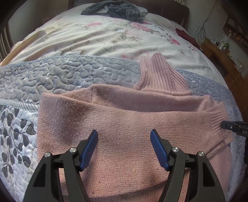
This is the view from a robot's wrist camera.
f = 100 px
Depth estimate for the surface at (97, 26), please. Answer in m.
0.342 metres, roughly.
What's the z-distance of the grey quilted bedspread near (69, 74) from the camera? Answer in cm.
Around 18.2 centimetres.
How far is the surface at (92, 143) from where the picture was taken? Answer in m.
Depth: 0.093 metres.
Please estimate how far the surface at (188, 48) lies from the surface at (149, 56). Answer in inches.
~18.4 inches
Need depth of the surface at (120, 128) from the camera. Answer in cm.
14.3 centimetres.
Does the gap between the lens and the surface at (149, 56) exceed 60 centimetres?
no
